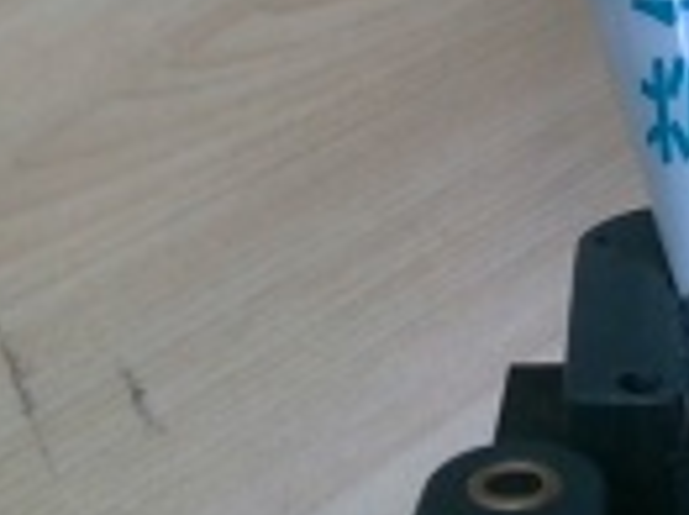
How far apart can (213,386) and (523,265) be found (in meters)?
0.07

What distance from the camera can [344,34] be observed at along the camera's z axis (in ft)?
0.85

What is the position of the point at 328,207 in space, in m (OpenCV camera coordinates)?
(-0.002, -0.011, 0.247)

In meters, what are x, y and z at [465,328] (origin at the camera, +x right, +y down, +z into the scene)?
(0.024, 0.014, 0.229)

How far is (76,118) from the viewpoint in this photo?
0.28 metres

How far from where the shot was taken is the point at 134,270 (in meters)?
0.26

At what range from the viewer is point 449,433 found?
0.22m

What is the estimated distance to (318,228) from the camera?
0.25 meters

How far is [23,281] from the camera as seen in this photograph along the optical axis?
0.27 metres

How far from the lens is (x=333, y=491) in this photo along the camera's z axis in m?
0.23

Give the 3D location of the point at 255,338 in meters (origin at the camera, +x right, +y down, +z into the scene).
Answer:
(-0.017, 0.016, 0.243)

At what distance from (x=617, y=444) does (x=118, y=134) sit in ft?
0.70

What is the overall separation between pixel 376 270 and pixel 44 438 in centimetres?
7.4

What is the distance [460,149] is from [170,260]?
65mm

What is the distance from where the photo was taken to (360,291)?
0.783 feet

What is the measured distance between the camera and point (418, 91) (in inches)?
9.82
